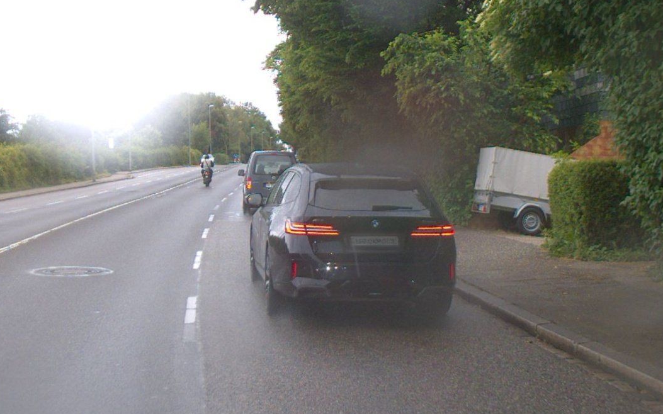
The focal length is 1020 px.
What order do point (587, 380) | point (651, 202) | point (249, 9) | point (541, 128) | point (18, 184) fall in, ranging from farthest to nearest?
1. point (18, 184)
2. point (249, 9)
3. point (541, 128)
4. point (651, 202)
5. point (587, 380)

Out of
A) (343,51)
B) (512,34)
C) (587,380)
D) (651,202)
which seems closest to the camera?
(587,380)

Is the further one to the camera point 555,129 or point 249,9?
point 249,9

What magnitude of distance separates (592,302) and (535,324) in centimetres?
101

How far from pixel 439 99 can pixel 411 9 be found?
639 cm

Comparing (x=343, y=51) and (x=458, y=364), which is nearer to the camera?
(x=458, y=364)

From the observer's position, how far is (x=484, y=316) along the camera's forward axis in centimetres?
1041

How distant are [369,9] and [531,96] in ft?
19.0

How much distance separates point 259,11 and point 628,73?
23.6 meters

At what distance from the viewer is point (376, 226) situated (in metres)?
9.19

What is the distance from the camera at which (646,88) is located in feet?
37.2

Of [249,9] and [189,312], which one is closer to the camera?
[189,312]

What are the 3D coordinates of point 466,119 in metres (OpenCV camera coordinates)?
(2.93, -1.80, 22.22)

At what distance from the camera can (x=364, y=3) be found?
29.0 m

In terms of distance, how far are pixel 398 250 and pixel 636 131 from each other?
3966mm

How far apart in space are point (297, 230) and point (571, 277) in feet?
15.1

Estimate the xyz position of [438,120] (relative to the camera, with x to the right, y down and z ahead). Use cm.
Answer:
(239, -185, 2294)

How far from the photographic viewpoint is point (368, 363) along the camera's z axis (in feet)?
29.8

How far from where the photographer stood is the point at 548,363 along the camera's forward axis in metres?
9.01

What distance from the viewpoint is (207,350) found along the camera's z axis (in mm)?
8553

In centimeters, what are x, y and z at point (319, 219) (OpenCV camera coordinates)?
(-11, 11, 918)

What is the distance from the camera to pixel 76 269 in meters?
14.3

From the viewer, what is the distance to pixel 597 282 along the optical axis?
11968 mm
